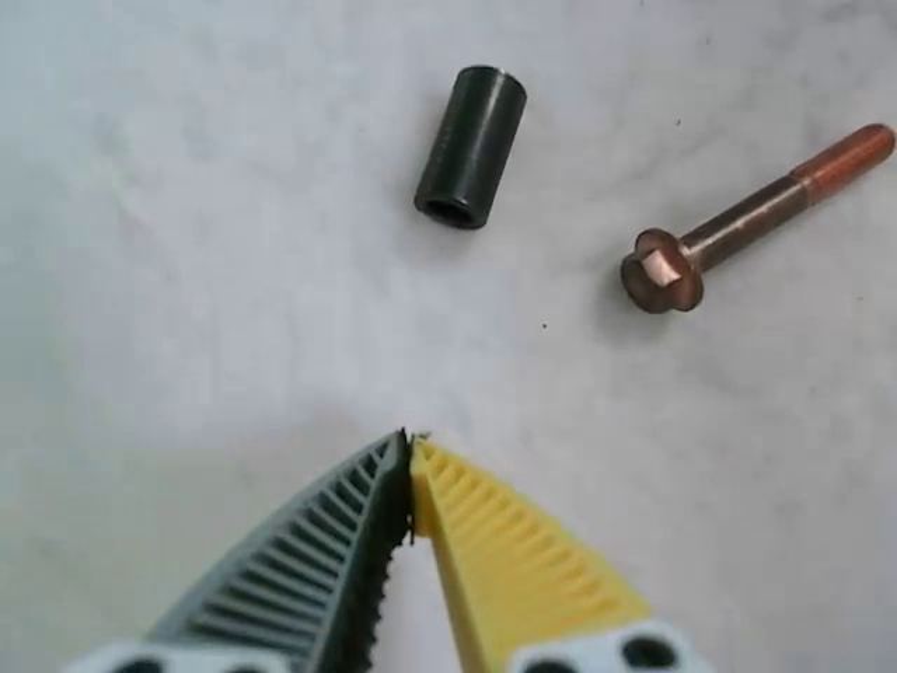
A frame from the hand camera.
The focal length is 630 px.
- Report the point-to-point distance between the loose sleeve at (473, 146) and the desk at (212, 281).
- 7 centimeters
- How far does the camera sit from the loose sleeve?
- 14 centimeters
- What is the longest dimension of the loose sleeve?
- 4 centimeters
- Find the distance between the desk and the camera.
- 15 centimeters
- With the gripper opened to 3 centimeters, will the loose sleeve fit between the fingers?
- yes
